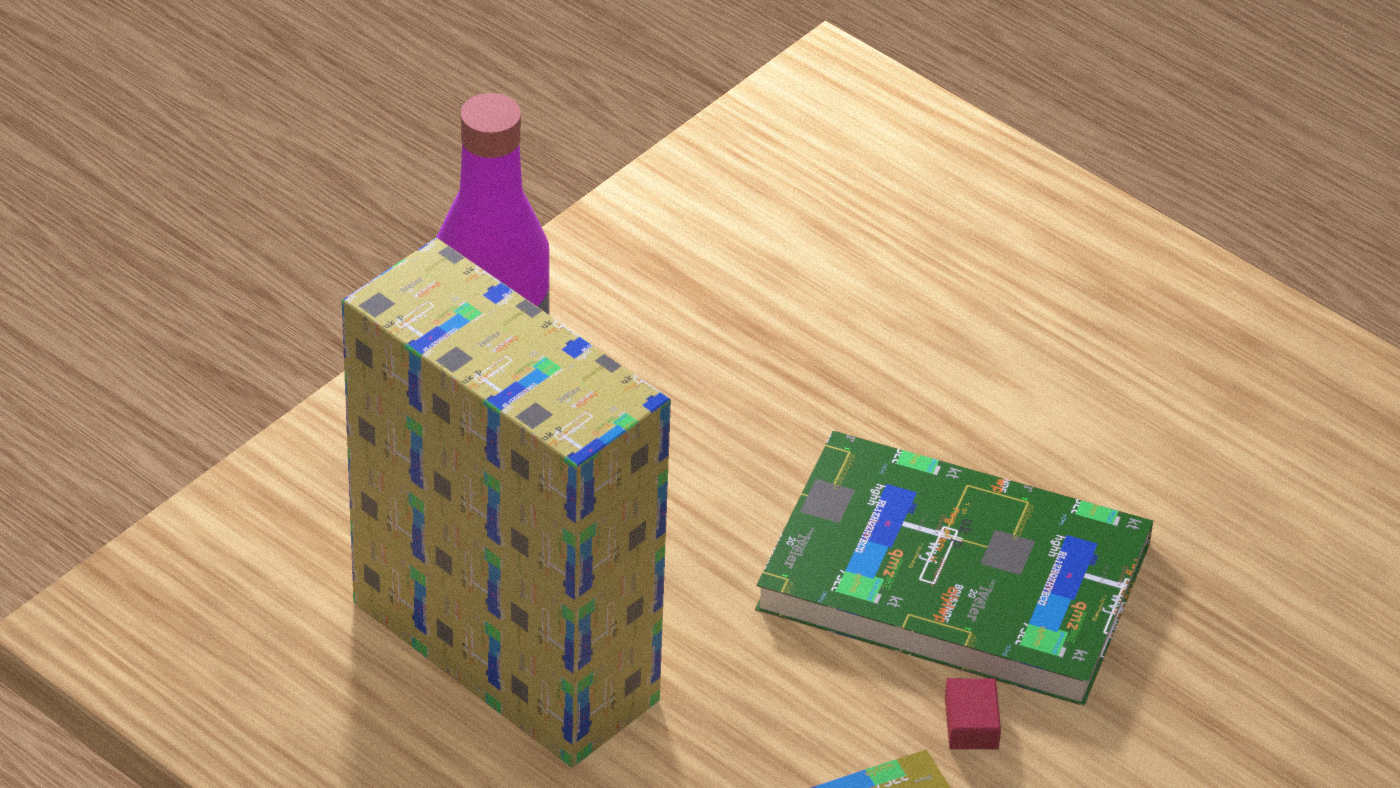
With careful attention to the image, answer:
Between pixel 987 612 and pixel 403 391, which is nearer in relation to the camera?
pixel 403 391

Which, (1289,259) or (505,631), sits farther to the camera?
(1289,259)

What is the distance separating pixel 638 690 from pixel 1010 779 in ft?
0.628

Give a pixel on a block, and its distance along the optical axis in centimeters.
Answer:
(972,713), 211.9 centimeters

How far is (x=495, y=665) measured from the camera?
2.108 meters

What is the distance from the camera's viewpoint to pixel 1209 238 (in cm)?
357.3

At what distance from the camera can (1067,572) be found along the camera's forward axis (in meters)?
2.187

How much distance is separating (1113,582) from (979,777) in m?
0.140

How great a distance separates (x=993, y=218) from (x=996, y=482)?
23.0 centimetres

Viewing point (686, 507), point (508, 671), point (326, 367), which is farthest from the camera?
point (326, 367)

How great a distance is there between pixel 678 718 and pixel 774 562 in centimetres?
10.5

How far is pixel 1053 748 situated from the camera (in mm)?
2126

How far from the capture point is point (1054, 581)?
218.2cm

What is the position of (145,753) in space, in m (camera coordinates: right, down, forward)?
(-0.277, 0.180, 2.106)

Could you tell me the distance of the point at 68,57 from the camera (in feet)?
12.119

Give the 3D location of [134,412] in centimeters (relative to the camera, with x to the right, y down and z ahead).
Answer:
(-45.4, 1.5, 338.5)

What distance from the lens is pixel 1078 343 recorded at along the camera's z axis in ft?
7.667

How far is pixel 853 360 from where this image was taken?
232.2cm
